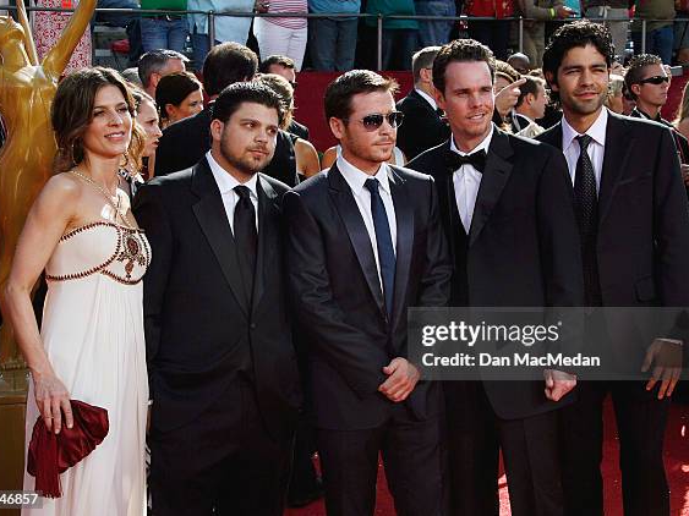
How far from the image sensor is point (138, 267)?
3536 mm

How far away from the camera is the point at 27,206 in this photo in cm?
426

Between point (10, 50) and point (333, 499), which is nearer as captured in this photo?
point (333, 499)

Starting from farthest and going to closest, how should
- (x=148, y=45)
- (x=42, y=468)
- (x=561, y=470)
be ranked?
(x=148, y=45)
(x=561, y=470)
(x=42, y=468)

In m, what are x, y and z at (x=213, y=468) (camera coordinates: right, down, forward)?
(-0.44, 0.71, 3.63)

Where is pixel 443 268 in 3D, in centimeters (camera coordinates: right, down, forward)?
(35, 4, 377)

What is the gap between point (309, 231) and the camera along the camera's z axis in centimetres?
364

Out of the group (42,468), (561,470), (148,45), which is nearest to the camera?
(42,468)

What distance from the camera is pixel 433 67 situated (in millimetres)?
4083

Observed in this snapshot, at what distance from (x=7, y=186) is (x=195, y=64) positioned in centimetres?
513

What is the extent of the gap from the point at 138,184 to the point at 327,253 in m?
0.94

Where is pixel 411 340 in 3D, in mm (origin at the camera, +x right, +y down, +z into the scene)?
(232, 284, 3722)

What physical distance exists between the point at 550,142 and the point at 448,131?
2.14 metres

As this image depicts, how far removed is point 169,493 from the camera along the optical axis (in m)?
3.60

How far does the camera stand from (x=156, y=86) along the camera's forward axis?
238 inches

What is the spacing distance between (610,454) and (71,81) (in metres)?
3.47

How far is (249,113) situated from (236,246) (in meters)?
0.46

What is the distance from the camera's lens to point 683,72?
36.9 feet

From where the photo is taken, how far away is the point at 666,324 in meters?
3.88

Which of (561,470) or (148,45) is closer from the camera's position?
(561,470)

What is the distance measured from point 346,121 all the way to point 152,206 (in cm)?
73

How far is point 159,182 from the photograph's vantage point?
3.68m

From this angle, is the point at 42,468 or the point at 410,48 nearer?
the point at 42,468
